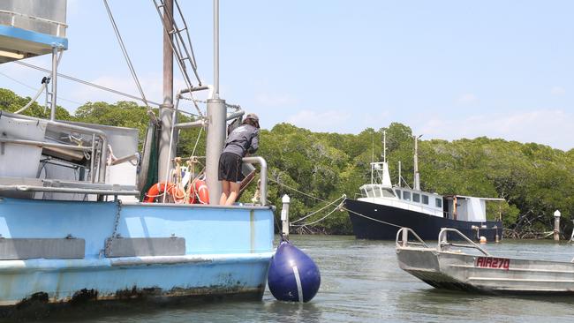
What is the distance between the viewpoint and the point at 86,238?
31.5 ft

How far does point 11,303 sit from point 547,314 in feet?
26.5

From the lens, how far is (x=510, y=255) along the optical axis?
31.6 m

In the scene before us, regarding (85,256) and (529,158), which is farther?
(529,158)

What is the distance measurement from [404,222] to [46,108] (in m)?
40.9

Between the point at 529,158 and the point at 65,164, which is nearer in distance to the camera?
the point at 65,164

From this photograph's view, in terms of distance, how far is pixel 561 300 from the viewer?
14461 millimetres

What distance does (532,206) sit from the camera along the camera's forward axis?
65.5m

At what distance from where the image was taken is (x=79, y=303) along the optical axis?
9.60m

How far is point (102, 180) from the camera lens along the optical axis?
30.3 ft

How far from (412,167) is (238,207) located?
5460cm

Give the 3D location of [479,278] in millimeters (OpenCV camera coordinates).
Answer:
(3577, 2179, 14594)

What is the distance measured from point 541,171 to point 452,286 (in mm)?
53979

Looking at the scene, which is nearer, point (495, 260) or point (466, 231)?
point (495, 260)

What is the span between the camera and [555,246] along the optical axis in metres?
45.0

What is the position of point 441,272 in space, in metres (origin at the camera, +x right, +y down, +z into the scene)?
(2.88, 2.06, 14.58)

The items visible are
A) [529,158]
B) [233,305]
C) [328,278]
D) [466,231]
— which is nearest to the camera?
[233,305]

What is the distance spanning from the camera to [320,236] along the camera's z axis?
53938 mm

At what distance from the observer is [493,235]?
52.4 metres

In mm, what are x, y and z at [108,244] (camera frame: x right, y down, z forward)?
(-2230, 1041, 9773)

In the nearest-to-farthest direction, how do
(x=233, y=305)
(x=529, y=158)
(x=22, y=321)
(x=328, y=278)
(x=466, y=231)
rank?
(x=22, y=321) < (x=233, y=305) < (x=328, y=278) < (x=466, y=231) < (x=529, y=158)

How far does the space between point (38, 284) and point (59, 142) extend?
6.26 feet

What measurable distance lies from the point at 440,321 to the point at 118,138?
5.32 m
